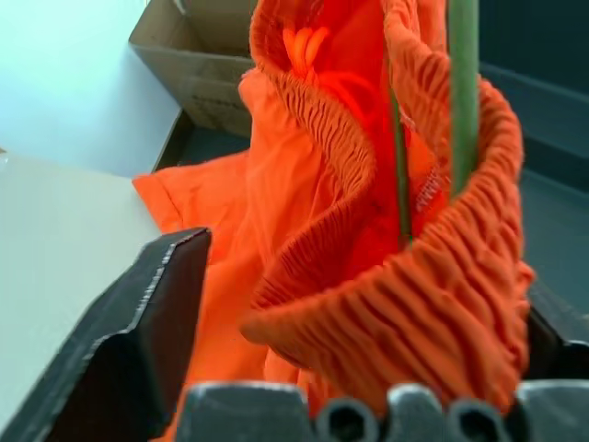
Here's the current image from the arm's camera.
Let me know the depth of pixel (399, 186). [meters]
0.107 m, roughly.
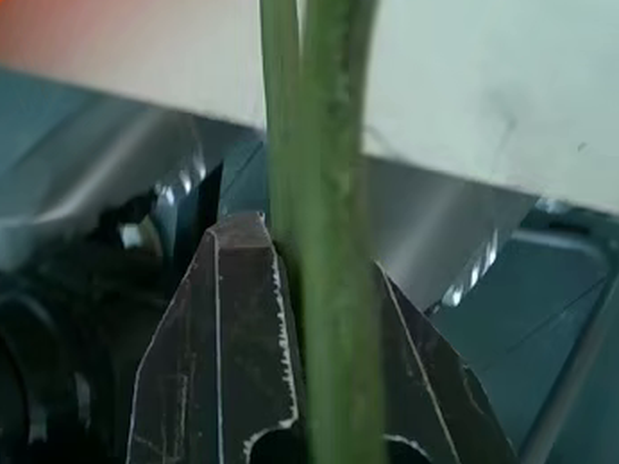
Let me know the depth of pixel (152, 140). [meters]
0.509 m, roughly.
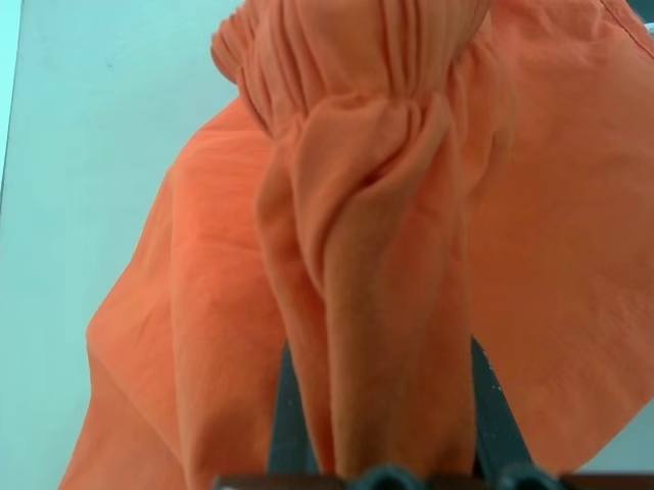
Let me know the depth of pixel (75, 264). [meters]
0.240 m, roughly.
